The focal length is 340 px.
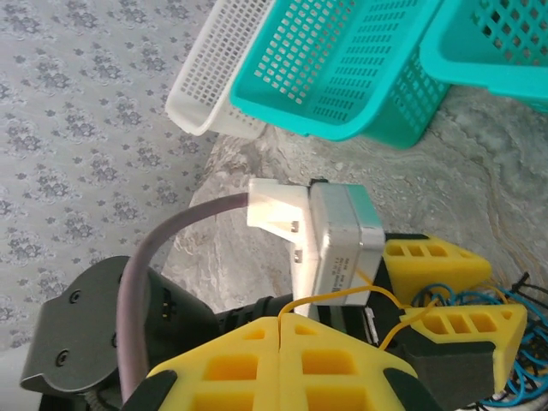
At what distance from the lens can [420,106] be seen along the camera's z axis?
0.962 ft

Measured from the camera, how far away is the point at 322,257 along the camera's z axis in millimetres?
132

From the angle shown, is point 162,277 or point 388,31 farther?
point 388,31

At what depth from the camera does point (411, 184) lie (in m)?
0.314

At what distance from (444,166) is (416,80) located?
0.079 metres

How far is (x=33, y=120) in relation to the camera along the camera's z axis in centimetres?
54.9

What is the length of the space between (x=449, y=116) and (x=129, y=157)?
55.7 cm

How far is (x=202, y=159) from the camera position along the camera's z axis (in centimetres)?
73.0

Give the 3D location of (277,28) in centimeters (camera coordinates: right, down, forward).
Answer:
(0.3, -23.0, 43.1)

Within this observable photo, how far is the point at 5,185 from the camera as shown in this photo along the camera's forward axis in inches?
21.31

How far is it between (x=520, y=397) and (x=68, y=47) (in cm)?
72.4

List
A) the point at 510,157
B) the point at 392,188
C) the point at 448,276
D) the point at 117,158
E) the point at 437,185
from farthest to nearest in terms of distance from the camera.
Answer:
the point at 117,158
the point at 392,188
the point at 437,185
the point at 510,157
the point at 448,276

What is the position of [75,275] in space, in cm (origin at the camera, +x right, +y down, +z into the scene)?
(-37.4, 13.0, 62.3)

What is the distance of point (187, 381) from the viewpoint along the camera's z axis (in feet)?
0.198

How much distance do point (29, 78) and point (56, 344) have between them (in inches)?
22.40

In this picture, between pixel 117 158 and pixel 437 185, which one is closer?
pixel 437 185

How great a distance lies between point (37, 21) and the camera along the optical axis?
0.532 metres

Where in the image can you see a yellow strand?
(342, 294)

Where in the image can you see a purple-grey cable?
[163,229]
